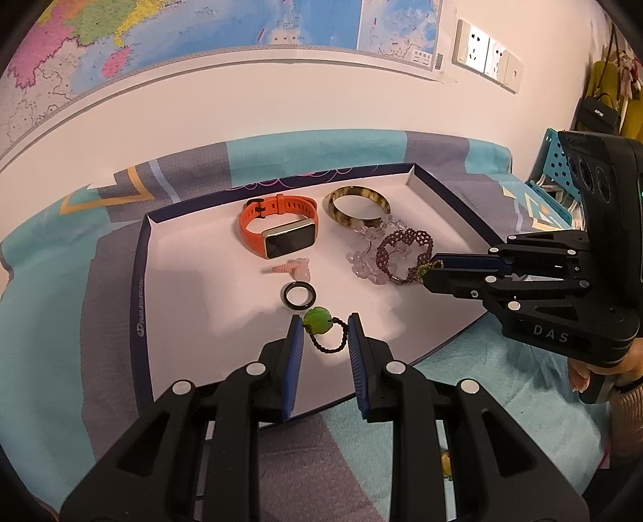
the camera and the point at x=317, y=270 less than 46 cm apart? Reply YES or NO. YES
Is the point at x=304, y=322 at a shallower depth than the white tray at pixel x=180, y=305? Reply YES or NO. YES
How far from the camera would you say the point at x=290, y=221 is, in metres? 0.221 m
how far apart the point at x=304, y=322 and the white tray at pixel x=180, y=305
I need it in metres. 0.097 m
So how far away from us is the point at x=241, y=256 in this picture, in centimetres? 18.9 cm
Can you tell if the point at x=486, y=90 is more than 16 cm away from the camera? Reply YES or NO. YES
